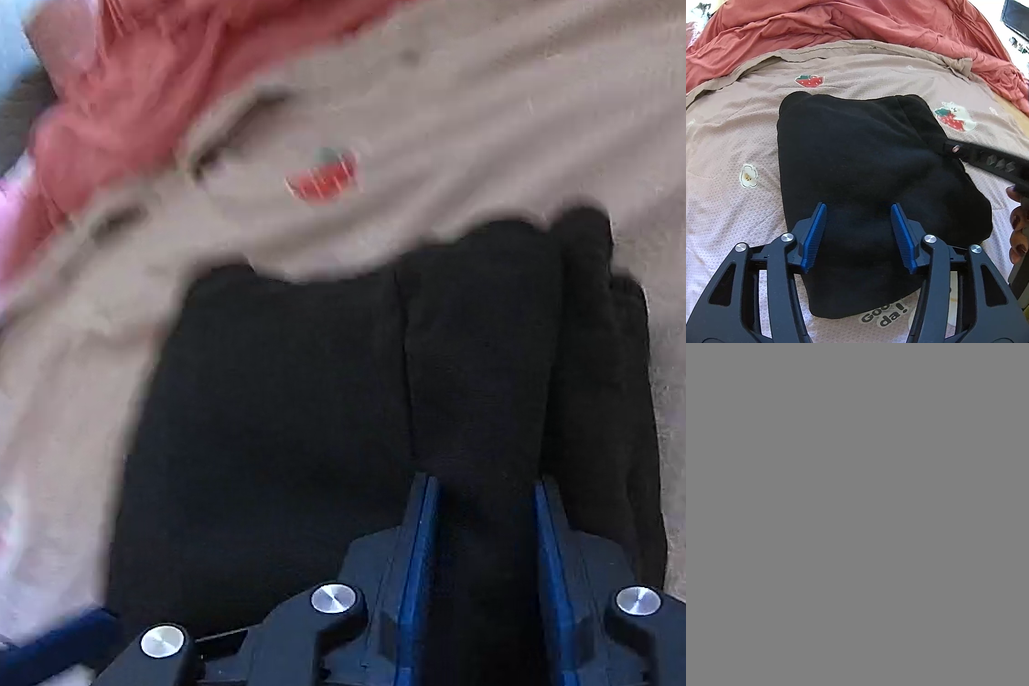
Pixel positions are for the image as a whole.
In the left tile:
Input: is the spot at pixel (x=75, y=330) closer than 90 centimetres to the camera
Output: yes
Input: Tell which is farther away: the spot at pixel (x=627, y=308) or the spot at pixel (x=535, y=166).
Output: the spot at pixel (x=535, y=166)
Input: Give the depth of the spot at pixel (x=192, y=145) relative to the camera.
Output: 49.5 centimetres
